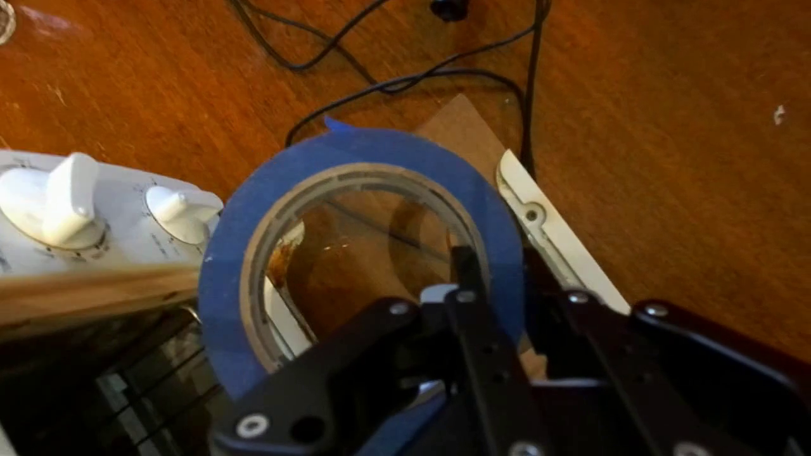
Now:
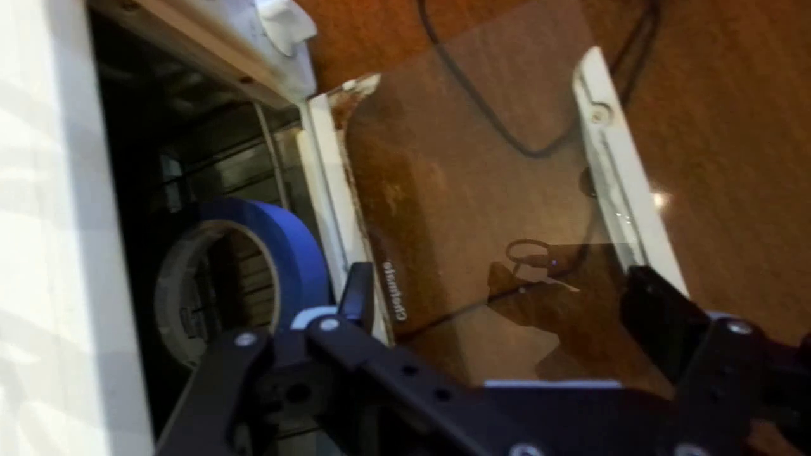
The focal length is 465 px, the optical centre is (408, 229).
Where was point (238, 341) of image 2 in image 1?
on the gripper
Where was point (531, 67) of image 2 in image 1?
hidden
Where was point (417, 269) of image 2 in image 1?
hidden
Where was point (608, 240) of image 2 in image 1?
hidden
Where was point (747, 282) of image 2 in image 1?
hidden
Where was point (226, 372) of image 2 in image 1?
on the gripper
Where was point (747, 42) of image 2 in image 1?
[604, 128]
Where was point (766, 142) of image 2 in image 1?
[648, 216]
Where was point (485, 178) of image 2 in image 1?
hidden
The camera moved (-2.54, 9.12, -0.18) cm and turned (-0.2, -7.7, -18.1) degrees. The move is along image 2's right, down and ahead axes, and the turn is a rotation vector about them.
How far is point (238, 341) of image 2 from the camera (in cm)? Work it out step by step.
In image 1: it moves with the camera, so can't triangulate
Estimated depth ≈ 10.6 cm
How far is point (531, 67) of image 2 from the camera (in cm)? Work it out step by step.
In image 1: hidden, so can't triangulate
Estimated depth ≈ 30.2 cm
